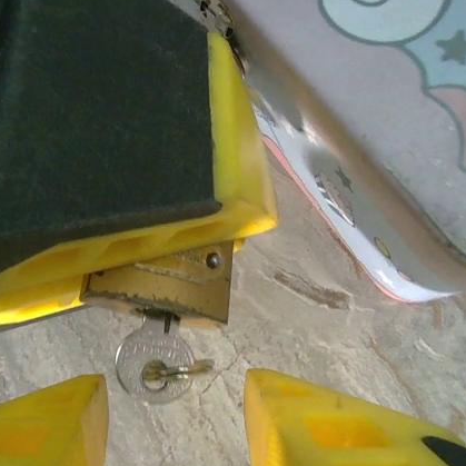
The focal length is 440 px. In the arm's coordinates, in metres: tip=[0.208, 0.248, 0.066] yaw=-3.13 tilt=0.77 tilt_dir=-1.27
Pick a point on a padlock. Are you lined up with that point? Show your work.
Padlock: at (161, 288)
Spot straight below the gripper: (217, 380)
Error right in the image: about 0.001 m
Error up in the image: about 0.020 m
Image right, in the arm's axes = (cos(yaw), sin(yaw)) = (cos(-3.13), sin(-3.13)) = (-1.000, -0.012)
Image up, in the arm's axes = (-sin(yaw), cos(yaw)) = (0.012, -1.000)
Move = error right * image right + error up * image up = 0.001 * (-1.000, -0.012) + 0.020 * (0.012, -1.000) = (-0.001, -0.020) m
New position = tip + move = (0.208, 0.248) + (-0.001, -0.020) = (0.207, 0.228) m
Length of the move = sqrt((-0.001)^2 + (-0.020)^2) = 0.02002 m
Lined up (within 0.02 m)? 0.02002 >= 0.02, so no
